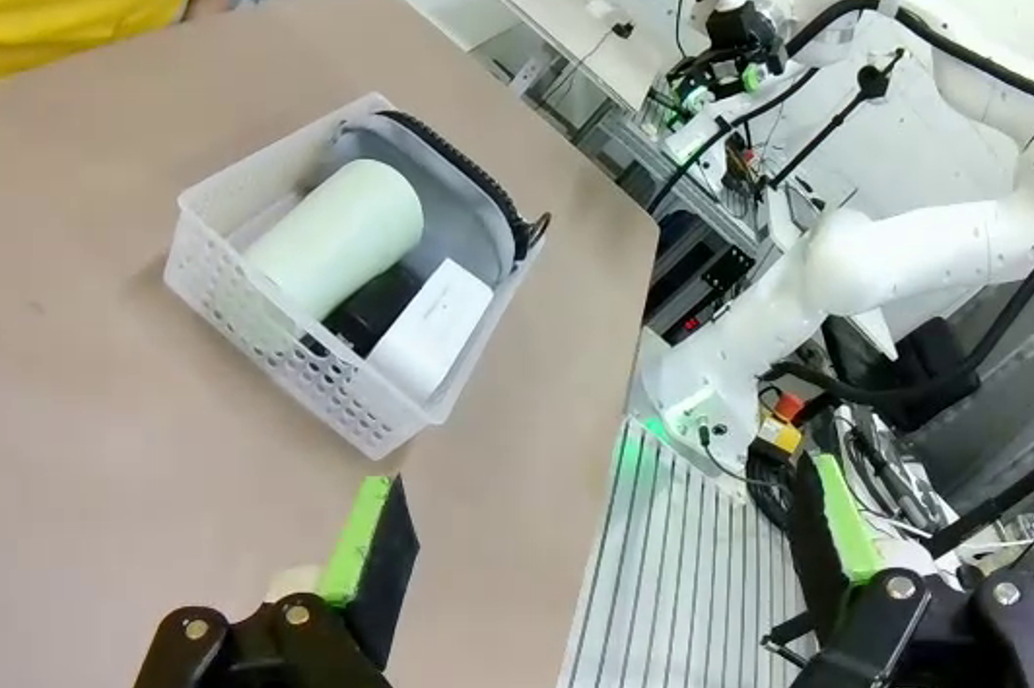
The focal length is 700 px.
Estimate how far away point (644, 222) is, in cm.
104.4
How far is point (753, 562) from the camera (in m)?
0.89
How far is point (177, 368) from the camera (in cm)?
39.5
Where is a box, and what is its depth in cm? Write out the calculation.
Position in the image: (426, 331)
Edges: (407, 307), (462, 350)
Size in the image = sqrt((462 - 407)^2 + (350 - 307)^2) = 70 px
True size: about 4.8 cm
Distance = focal length * true size / size in the image = 700 * 4.8 / 70 = 48.0 cm
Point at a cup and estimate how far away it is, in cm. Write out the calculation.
Position in the image: (335, 240)
Edges: (306, 198), (374, 275)
Size in the image = sqrt((374 - 306)^2 + (275 - 198)^2) = 103 px
True size: about 7.4 cm
Distance = focal length * true size / size in the image = 700 * 7.4 / 103 = 50.3 cm
